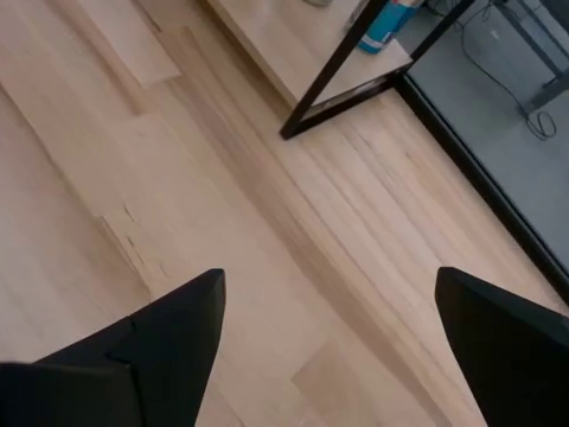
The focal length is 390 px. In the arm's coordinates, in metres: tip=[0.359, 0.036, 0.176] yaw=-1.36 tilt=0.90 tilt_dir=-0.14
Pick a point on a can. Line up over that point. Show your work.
Can: pixel (379, 37)
Going straight down, the gripper lands at: (201, 356)
Error right in the image ≈ 0.135 m
Error up in the image ≈ 0.317 m
Image right, in the arm's axes = (cos(yaw), sin(yaw)) = (cos(-1.36), sin(-1.36)) = (0.209, -0.978)
Image up, in the arm's axes = (-sin(yaw), cos(yaw)) = (0.978, 0.209)
Move = error right * image right + error up * image up = 0.135 * (0.209, -0.978) + 0.317 * (0.978, 0.209) = (0.338, -0.066) m
Goal = tip + move = (0.359, 0.036) + (0.338, -0.066) = (0.697, -0.030) m
Length of the move = sqrt(0.338^2 + (-0.066)^2) = 0.344 m
Lined up before the move (within 0.02 m)? 0.344 >= 0.02, so no
